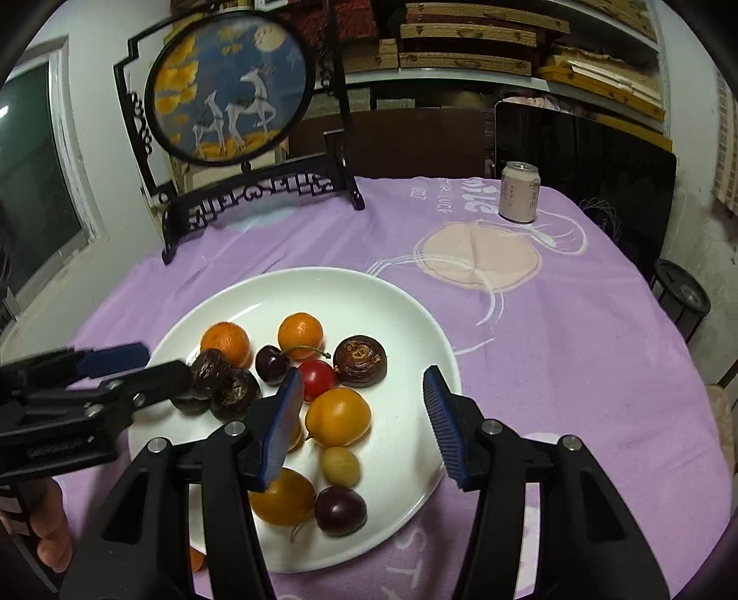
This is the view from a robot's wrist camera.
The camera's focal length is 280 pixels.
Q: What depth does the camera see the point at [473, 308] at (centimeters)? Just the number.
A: 25.9
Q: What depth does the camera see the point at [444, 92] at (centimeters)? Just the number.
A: 88.8
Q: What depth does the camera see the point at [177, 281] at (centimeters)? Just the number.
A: 37.1
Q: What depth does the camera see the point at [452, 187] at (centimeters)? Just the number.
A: 51.6
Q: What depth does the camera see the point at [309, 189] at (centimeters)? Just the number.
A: 50.8
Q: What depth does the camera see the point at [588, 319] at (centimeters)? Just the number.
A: 21.8
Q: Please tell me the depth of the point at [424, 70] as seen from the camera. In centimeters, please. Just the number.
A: 80.3
